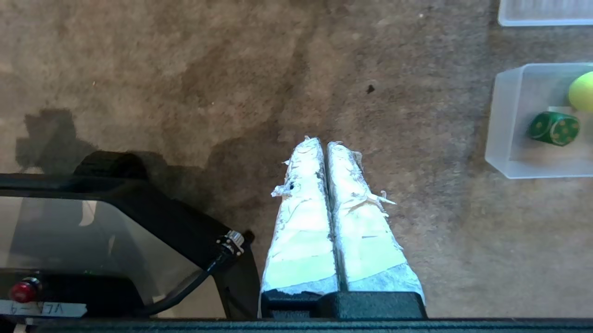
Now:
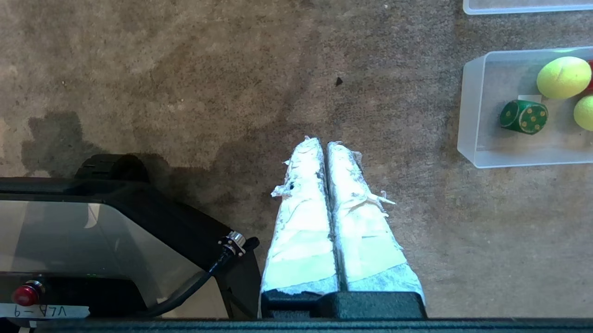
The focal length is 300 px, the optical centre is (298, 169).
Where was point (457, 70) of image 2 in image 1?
[488, 80]
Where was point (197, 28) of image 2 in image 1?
[231, 32]
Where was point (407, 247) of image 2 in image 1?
[430, 254]
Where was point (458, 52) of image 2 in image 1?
[491, 63]
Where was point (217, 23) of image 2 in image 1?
[251, 28]
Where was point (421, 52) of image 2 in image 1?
[454, 62]
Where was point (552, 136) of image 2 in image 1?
[581, 148]
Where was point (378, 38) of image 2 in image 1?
[412, 47]
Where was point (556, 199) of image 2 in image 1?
[581, 210]
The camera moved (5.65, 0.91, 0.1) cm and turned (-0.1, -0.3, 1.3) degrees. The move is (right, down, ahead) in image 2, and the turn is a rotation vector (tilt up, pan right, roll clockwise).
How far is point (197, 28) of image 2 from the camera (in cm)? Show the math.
Match in image 1: (231, 32)
Lens distortion: small
With the camera's turn undone = (231, 32) rotated by (0.1, 0.3, -1.3) degrees = (230, 33)
Parallax in x = 230 − 197 = 33 px
Pixels from centre = 230 − 298 = -68 px
Depth = (focal length × move right − pixels from centre × move ahead) ÷ parallax = (300 × 5.65 − (-68) × 0.1) ÷ 33 = (1695 − (-6.8)) ÷ 33 = 1701.8 ÷ 33 = 51.6 cm
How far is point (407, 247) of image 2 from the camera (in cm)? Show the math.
Match in image 1: (430, 254)
Lens distortion: small
With the camera's turn undone = (430, 254) rotated by (0.1, 0.3, -1.3) degrees = (434, 251)
Parallax in x = 434 − 407 = 27 px
Pixels from centre = 434 − 298 = 136 px
Depth = (focal length × move right − pixels from centre × move ahead) ÷ parallax = (300 × 5.65 − 136 × 0.1) ÷ 27 = (1695 − 13.6) ÷ 27 = 1681.4 ÷ 27 = 62.3 cm
